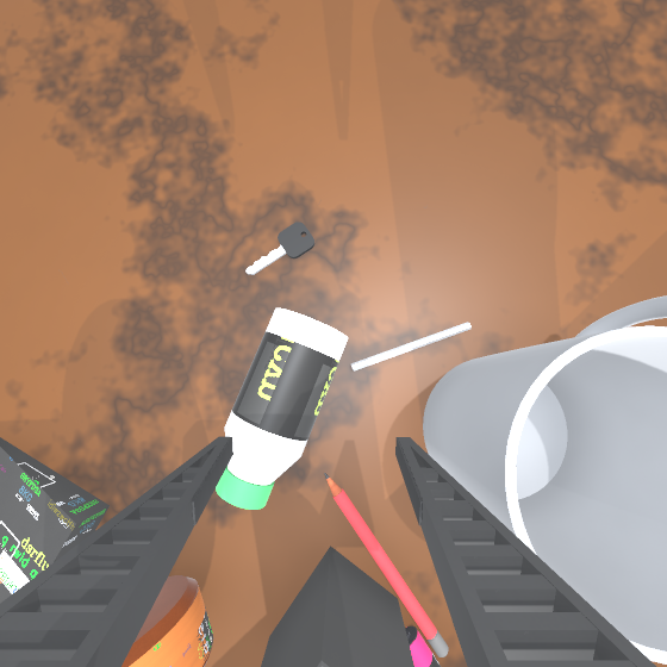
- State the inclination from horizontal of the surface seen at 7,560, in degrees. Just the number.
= 14
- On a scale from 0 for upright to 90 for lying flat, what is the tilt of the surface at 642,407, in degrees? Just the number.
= 1
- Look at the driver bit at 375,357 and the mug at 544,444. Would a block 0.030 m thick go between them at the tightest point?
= No.
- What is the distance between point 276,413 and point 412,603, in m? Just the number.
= 0.140
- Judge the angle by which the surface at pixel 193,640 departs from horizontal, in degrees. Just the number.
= 84
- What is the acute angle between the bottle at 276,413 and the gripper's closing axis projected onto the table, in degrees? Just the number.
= 68
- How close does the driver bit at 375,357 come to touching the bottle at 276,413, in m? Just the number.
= 0.013
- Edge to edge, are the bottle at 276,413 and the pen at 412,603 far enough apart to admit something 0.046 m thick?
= No.
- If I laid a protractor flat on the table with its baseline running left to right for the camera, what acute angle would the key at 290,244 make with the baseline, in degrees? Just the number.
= 34
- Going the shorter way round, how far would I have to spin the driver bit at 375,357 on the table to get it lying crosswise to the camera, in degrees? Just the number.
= 20
